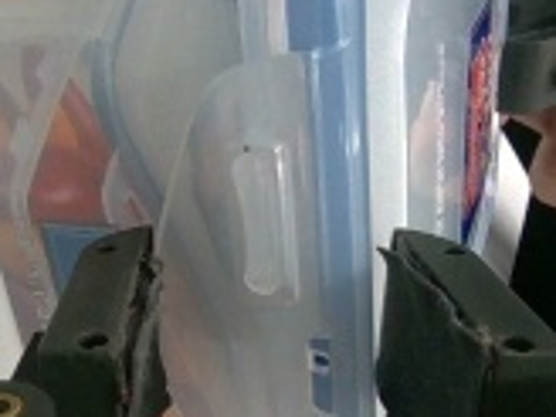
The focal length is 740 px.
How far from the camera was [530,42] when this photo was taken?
0.234 meters

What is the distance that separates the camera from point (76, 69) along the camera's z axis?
0.364ft

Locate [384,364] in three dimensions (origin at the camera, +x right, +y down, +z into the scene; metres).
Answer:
(0.015, 0.022, 0.104)

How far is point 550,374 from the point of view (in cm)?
7.5

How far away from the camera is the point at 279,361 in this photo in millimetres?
105

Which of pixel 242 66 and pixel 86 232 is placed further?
pixel 86 232

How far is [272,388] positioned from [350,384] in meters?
0.014

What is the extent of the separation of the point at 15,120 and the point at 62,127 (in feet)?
0.036

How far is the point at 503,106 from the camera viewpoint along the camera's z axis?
0.240 m

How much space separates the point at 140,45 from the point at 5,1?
0.090ft

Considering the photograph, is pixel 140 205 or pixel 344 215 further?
pixel 140 205

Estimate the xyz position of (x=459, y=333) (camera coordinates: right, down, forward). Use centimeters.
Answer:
(2.0, 1.4, 8.3)

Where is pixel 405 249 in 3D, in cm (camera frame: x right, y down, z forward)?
(1.7, 0.6, 10.4)

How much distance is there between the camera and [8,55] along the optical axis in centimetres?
11.6

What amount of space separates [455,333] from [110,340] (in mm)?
38

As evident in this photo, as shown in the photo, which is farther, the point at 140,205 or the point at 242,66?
the point at 140,205

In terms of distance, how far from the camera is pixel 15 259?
0.141 m

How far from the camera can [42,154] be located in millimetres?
122

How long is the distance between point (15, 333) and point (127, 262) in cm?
7.3

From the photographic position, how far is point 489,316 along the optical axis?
0.083 meters

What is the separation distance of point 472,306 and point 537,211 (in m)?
0.444
